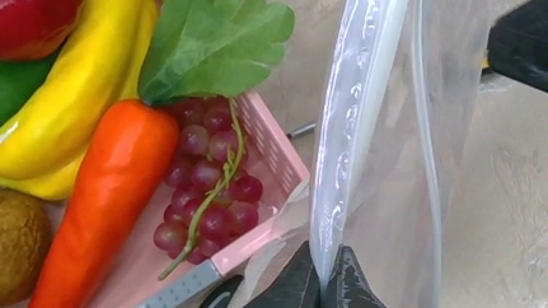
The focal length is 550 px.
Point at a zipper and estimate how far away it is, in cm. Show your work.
Position in the image: (355, 71)
Opposite edges: (332, 58), (391, 73)
Size in pixels = √((391 − 332)² + (73 − 58)²) = 61 px
Actual size ≈ 1.4 cm
Depth = focal length × actual size / size in pixels = 550 × 1.4 / 61 = 12.6 cm
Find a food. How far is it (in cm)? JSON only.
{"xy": [65, 98], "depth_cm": 29.3}
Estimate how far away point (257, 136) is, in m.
0.321
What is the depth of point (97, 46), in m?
0.301
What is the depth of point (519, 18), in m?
0.124
